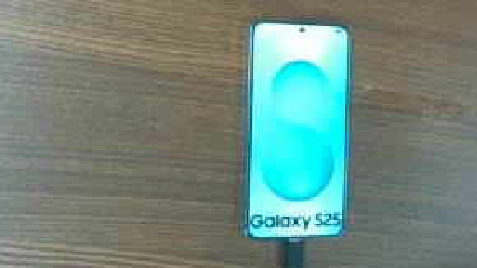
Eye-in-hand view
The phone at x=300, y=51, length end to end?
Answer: Approximately 14.4 cm
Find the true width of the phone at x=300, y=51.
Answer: Approximately 7.0 cm
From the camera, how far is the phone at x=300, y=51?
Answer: Approximately 35.7 cm
